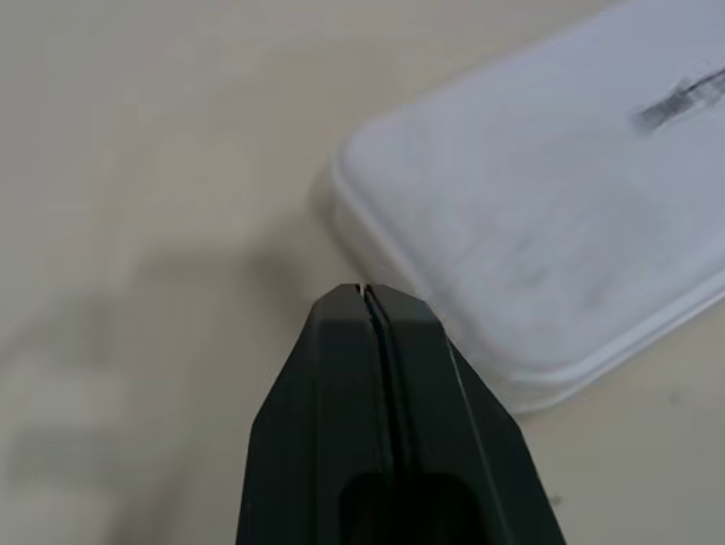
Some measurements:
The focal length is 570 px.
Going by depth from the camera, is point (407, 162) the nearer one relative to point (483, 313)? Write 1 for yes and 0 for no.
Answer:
0
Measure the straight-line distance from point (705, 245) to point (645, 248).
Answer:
Around 1.3 cm
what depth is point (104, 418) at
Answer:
Around 13.6 cm
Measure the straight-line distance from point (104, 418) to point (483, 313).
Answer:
Around 9.4 cm
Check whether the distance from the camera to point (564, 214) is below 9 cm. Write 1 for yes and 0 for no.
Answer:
0
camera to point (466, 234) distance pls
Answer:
Around 13.1 cm
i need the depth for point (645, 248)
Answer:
Around 12.8 cm
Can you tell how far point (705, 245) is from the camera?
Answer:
Around 12.9 cm
